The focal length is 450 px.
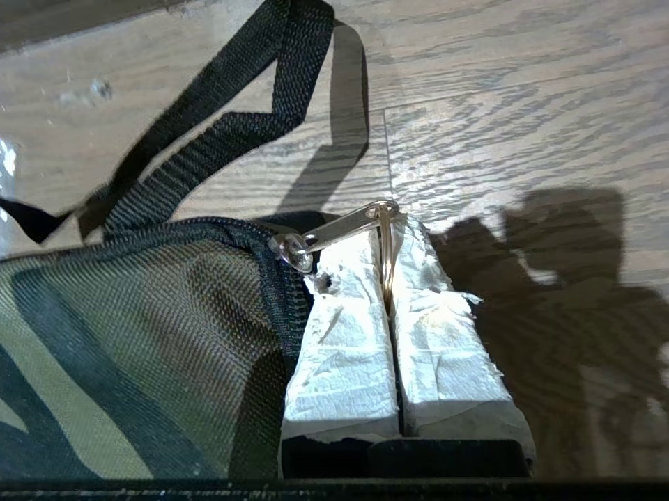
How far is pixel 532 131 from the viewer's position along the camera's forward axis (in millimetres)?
256

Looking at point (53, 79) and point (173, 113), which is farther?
point (53, 79)

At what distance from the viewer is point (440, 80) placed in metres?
0.271

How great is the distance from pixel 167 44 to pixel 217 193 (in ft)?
0.391

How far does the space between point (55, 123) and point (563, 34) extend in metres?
0.381

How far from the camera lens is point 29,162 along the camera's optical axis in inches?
15.01

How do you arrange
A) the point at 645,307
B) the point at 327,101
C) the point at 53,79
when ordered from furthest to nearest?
the point at 53,79 > the point at 327,101 > the point at 645,307

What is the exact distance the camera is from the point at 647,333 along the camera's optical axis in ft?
0.790

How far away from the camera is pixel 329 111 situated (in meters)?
0.292

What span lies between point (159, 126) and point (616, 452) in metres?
0.350

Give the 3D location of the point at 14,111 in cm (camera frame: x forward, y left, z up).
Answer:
(38.3, 27.4, 11.9)

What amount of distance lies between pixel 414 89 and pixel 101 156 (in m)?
0.248

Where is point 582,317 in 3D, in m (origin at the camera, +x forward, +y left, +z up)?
(0.250, -0.140, -0.038)

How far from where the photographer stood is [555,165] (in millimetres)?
253

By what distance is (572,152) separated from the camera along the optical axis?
250 millimetres

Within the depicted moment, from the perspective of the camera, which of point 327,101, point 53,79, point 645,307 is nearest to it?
point 645,307

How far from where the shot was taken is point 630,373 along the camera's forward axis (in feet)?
0.798

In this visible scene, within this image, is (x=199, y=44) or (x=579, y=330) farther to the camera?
(x=199, y=44)

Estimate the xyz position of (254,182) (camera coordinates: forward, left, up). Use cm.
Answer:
(31.0, 5.6, 4.7)

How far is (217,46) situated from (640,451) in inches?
14.47

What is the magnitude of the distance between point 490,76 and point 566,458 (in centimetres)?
22.6

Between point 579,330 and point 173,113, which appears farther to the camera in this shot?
point 173,113

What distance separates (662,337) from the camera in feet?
0.782
